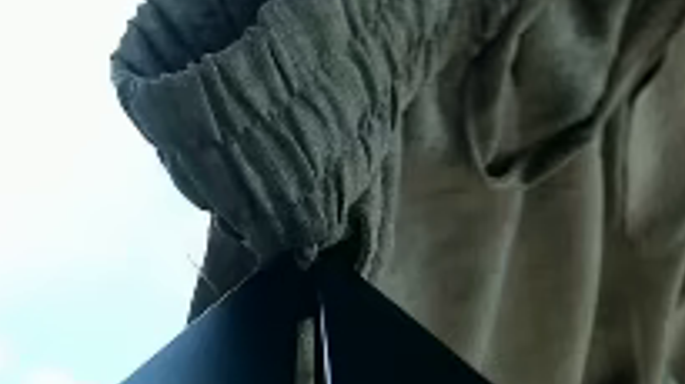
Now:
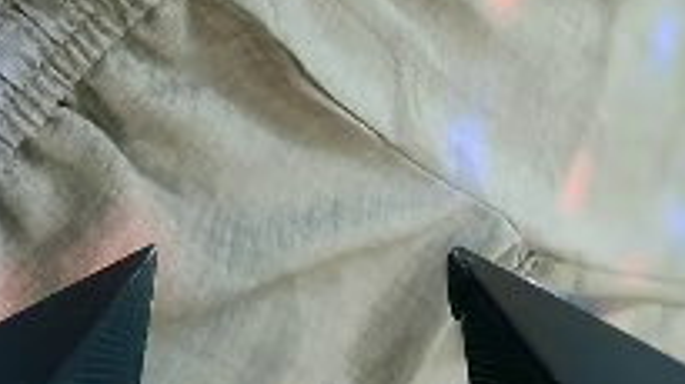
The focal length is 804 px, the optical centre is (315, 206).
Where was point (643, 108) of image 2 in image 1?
out of view
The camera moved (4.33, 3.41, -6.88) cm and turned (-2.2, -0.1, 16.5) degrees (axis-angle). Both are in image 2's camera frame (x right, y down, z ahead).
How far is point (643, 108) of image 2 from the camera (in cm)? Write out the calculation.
In image 1: out of view, so can't triangulate
Depth: about 50.5 cm
